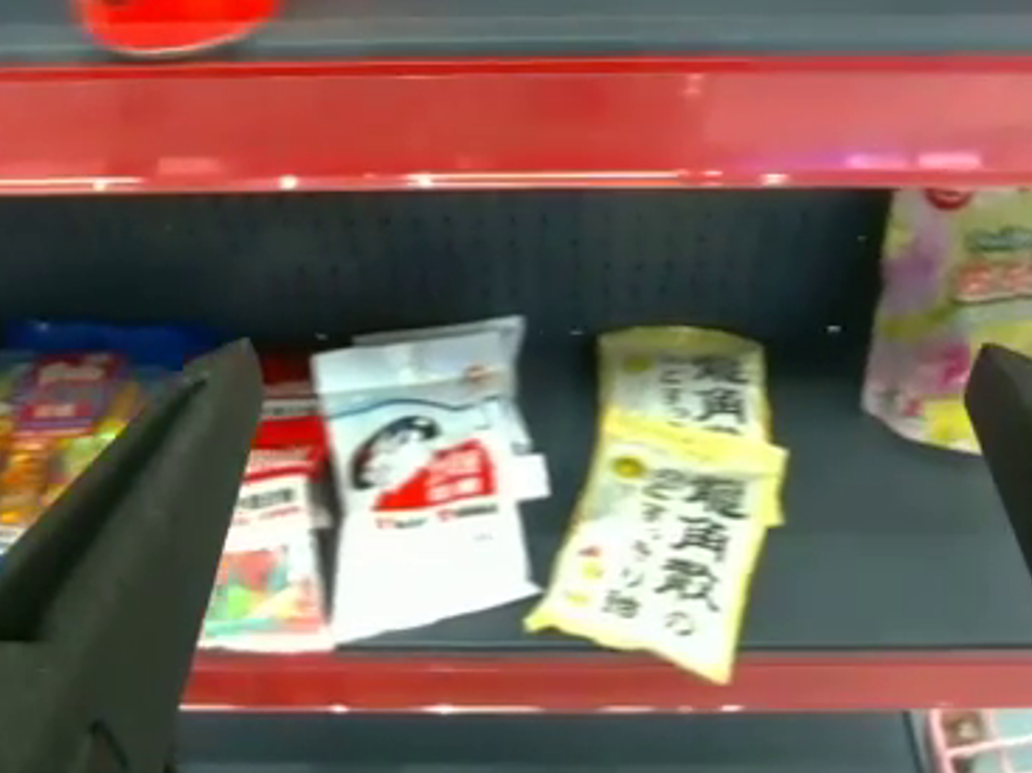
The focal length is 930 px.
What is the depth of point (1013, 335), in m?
0.654
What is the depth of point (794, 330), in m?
0.781
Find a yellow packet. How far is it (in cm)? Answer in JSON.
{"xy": [676, 504], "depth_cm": 65.2}
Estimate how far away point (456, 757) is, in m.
0.951
